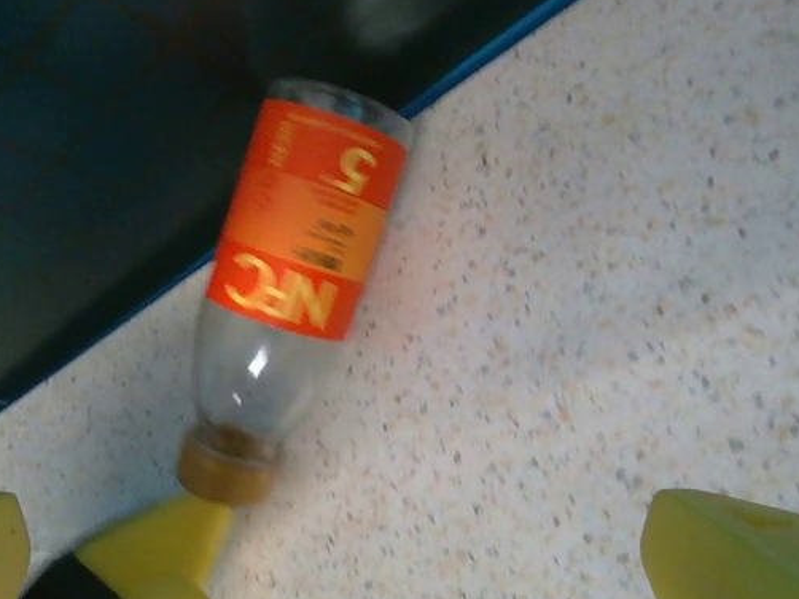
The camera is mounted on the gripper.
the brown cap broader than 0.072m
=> No
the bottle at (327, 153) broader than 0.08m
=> No
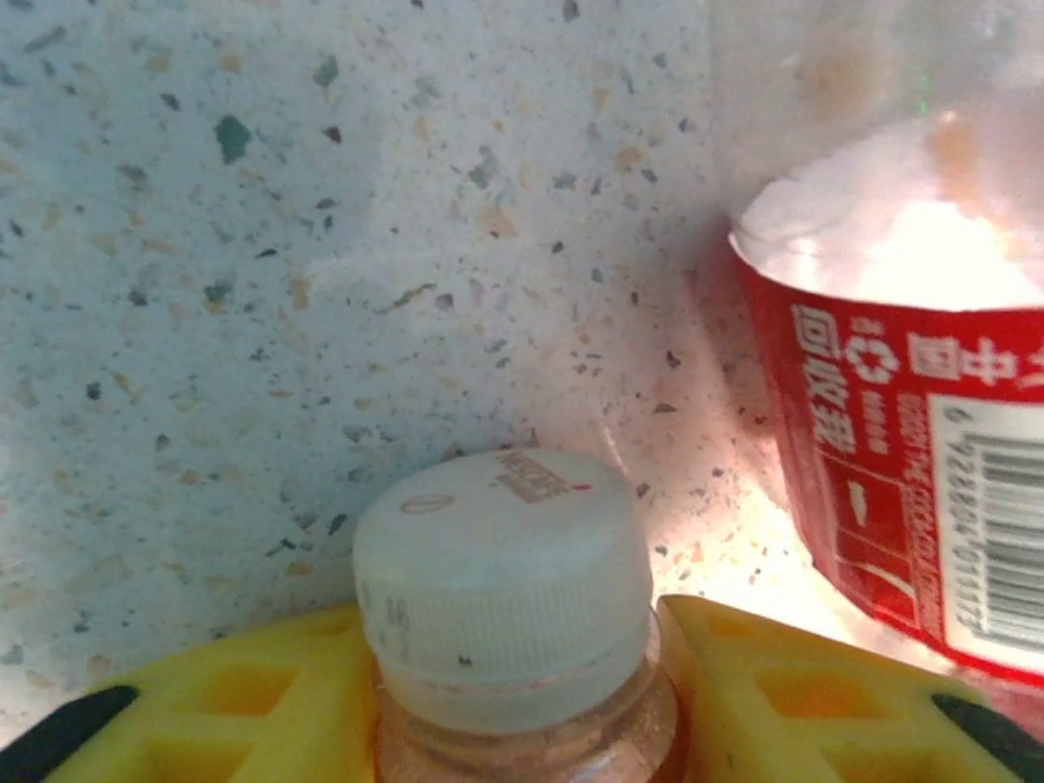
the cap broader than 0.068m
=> No
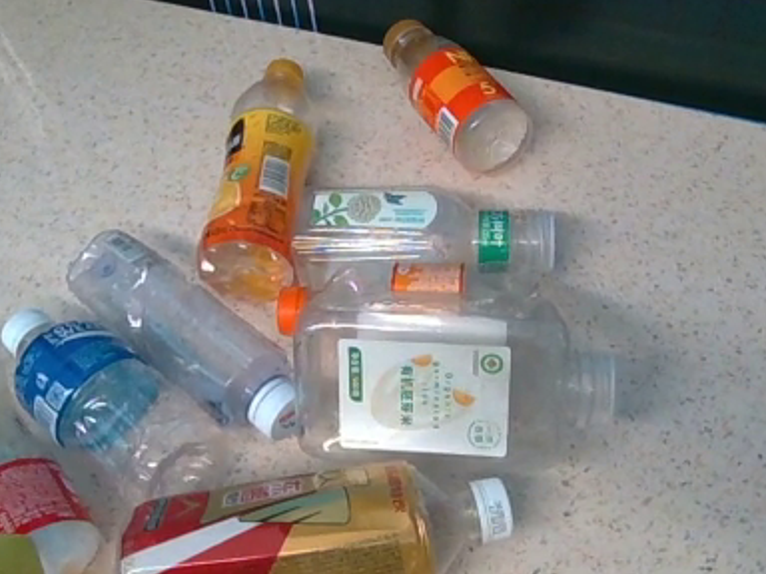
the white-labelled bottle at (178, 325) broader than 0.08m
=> No
